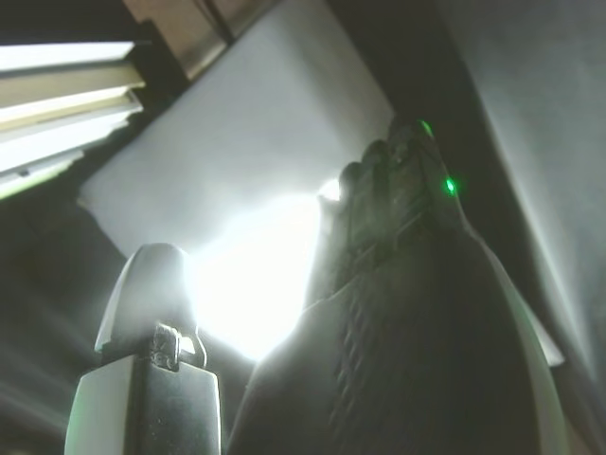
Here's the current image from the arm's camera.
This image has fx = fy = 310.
Question: How far away from the viewer does the surface at (363, 137) sit (millimeters)? Leave out the unit.
Answer: 383

Question: Which one is less deep in the scene, the surface at (199, 238) or the surface at (226, 129)?
Answer: surface at (226, 129)

Question: Who is nearer to the camera, the surface at (565, 185) or the surface at (271, 282)?
Answer: surface at (565, 185)

Question: Tell me which of the surface at (251, 45) and the surface at (583, 188) sits nearer to the lens.
Answer: surface at (583, 188)

Question: If you measured straight from the surface at (363, 137) to the surface at (226, 129) with a ruler, what would you get (millimeters)? Leave out the unit.
Answer: 175

Question: How far is the surface at (271, 282) away from the surface at (565, 185) (millimeters)? Leave out the unit.
Answer: 403

